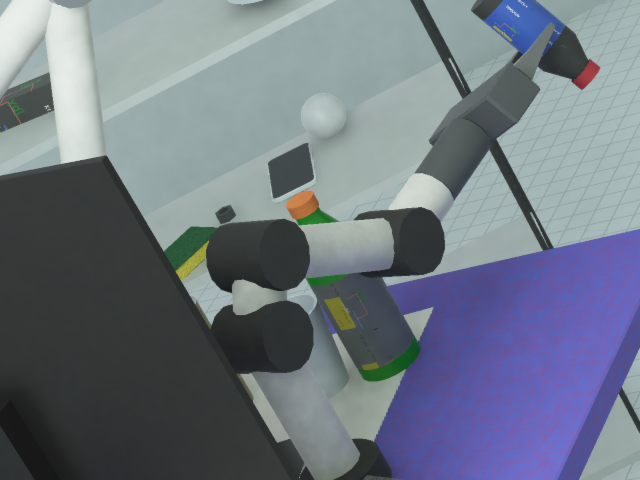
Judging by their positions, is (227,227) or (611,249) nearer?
(227,227)

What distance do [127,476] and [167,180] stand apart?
3.334 m

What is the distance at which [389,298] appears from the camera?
2943 millimetres

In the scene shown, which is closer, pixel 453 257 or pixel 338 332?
pixel 338 332

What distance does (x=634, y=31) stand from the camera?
18.693ft

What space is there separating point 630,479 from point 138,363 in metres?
1.951

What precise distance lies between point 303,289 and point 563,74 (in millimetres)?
2447

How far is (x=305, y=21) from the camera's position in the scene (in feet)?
19.144

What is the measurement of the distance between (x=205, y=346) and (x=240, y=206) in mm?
1878

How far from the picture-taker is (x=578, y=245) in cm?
300.5

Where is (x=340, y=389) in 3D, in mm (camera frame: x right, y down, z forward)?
(20, 149, 2981)

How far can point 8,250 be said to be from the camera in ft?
8.225

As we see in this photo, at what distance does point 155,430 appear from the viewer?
100.82 inches

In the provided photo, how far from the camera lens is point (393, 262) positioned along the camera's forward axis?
9.341 ft

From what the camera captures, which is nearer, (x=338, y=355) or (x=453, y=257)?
(x=338, y=355)

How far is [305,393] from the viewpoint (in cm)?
272.5

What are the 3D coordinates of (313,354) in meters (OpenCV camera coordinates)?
(-0.006, 0.113, 2.954)

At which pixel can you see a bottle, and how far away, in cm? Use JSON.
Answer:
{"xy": [360, 309], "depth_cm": 292.2}
